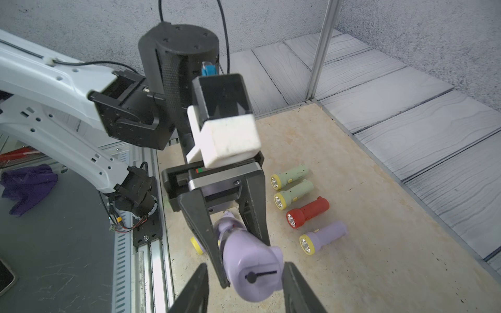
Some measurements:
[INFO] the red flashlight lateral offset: right 12.9 centimetres
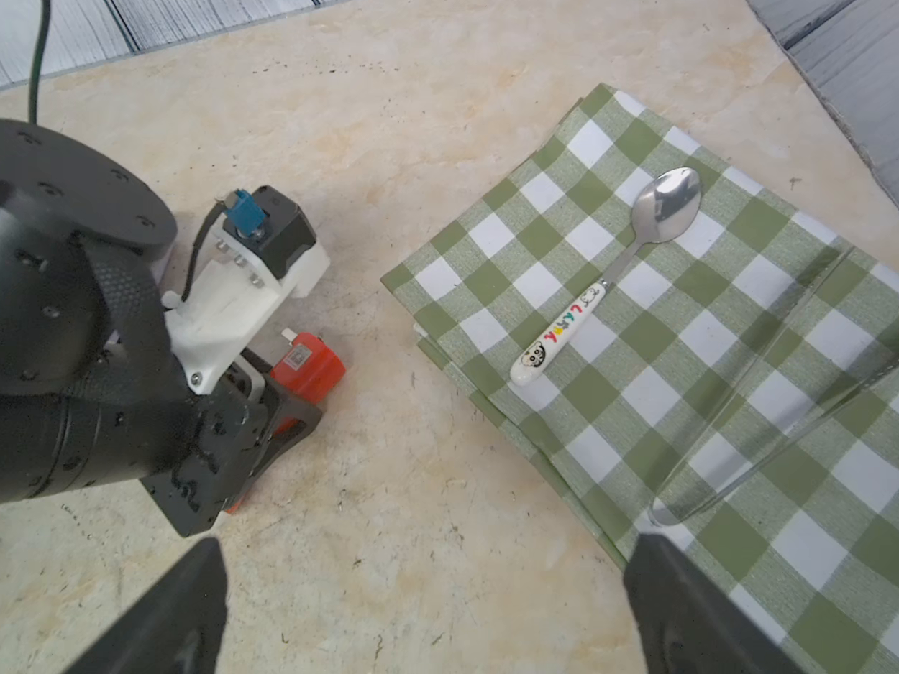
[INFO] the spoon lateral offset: right 14.7 centimetres
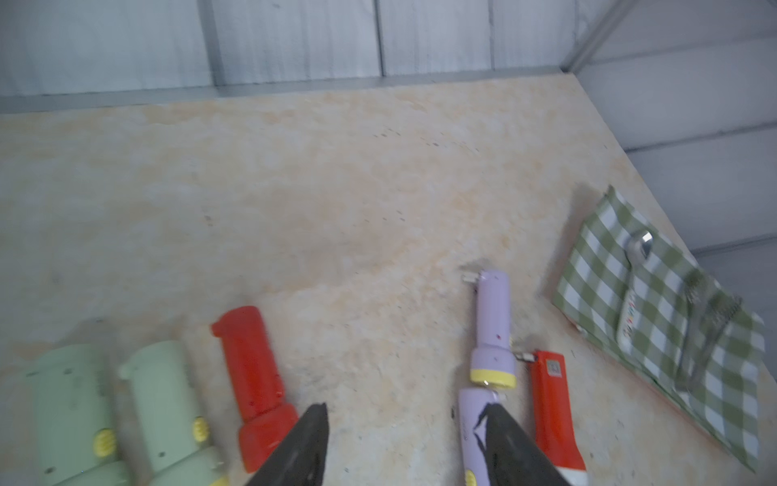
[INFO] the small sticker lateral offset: right 17.0 centimetres
